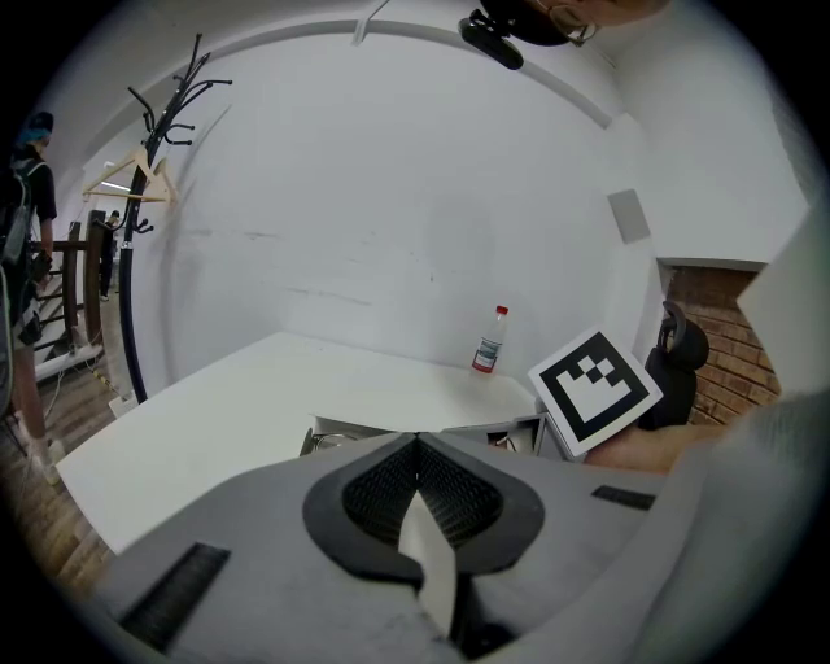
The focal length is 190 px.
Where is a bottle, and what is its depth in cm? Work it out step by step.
Pixel: (485, 358)
Endpoints: (481, 371), (503, 306)
Apparent size = √((503 - 481)² + (371 - 306)²) = 69 px
Physical size ≈ 19.9 cm
Distance = focal length × physical size / apparent size = 190 × 19.9 / 69 = 54.8 cm
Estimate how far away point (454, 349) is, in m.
0.64
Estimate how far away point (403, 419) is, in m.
0.34
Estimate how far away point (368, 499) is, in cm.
6.6
